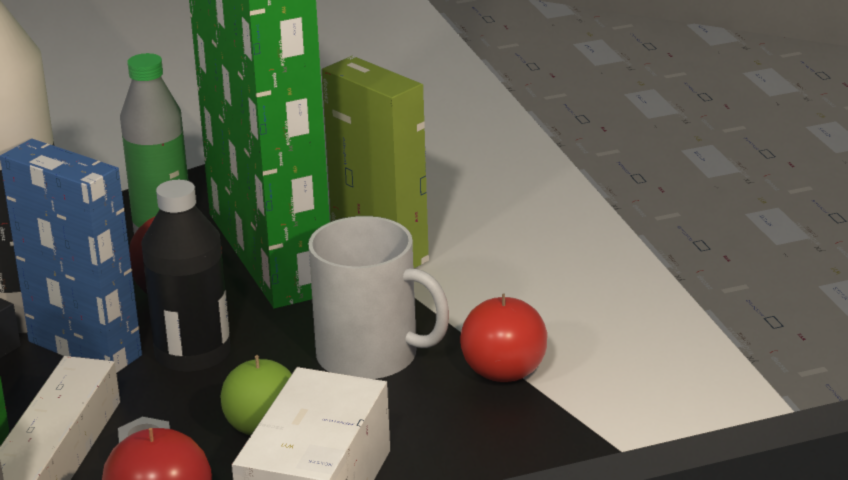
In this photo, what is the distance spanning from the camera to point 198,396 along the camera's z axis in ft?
4.980

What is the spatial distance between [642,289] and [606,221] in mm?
122

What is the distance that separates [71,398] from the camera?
1.450 meters

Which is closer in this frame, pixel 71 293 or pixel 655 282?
pixel 71 293

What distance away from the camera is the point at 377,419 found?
1.404 m

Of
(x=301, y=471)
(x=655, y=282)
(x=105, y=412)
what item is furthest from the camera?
(x=655, y=282)

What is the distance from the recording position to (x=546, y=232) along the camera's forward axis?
173.3 centimetres

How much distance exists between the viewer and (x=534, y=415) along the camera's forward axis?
1.482 meters

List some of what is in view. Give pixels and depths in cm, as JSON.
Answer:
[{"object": "mug", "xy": [368, 297], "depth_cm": 149.4}]

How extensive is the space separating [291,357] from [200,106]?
0.917 ft

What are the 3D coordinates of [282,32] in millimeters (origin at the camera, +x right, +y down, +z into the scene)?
(-112, -164, 1510)

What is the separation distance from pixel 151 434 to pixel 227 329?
231 mm

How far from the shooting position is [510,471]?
4.662 ft

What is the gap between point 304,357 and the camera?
1562 mm

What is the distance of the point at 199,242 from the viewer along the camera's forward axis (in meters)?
1.502

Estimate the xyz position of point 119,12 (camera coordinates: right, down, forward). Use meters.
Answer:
(-0.352, -0.263, 2.202)

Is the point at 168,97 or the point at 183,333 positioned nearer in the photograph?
the point at 183,333

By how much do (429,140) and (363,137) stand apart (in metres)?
0.276
